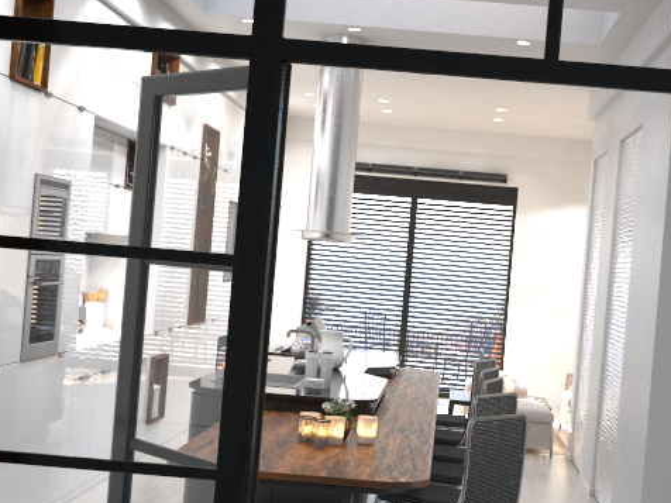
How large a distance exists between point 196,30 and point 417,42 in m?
0.53

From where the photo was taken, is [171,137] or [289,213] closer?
[171,137]

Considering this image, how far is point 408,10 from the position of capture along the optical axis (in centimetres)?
298

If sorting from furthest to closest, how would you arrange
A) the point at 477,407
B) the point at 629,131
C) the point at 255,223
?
1. the point at 629,131
2. the point at 477,407
3. the point at 255,223

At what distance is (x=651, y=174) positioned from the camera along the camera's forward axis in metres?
7.62

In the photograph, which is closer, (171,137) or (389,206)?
(171,137)

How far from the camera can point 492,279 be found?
51.1 feet

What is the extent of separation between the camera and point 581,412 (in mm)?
10609

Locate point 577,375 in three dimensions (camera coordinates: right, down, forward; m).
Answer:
(2.16, 1.11, 11.02)

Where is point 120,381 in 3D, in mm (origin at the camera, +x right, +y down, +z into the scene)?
(-512, 311, 3038)

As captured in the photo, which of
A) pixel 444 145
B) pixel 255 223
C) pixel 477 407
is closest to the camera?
pixel 255 223

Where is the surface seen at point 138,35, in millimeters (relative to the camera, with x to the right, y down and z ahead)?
(-464, -512, 3031)

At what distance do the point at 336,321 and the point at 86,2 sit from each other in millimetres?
13012

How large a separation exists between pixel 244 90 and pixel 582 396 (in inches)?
319

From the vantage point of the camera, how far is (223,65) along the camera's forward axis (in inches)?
119

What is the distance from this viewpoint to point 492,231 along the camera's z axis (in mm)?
15794

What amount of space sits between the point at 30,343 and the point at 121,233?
1.13 feet

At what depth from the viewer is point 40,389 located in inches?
120

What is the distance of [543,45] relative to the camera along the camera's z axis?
2.95 m

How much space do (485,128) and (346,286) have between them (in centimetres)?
266

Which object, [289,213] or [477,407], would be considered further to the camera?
[289,213]

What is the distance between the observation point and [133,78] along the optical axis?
304cm

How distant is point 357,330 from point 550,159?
3.26 meters
